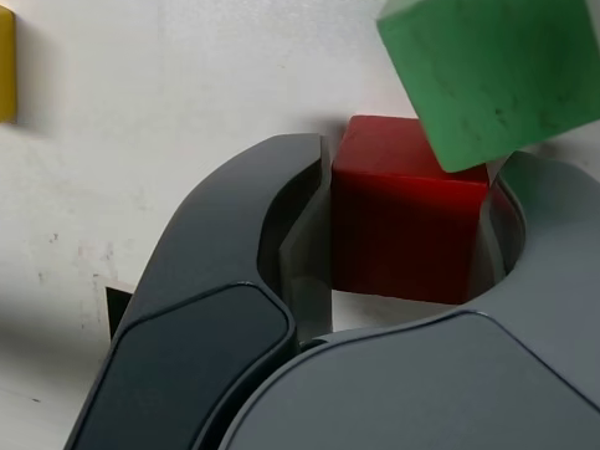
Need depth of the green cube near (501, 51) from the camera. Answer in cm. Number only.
8.9
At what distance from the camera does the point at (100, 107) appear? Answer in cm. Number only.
17.3
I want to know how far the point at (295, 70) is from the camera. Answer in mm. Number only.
148
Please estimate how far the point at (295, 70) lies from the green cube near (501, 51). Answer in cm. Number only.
7.3
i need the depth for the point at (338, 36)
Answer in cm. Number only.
14.0
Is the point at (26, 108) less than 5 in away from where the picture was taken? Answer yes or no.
no
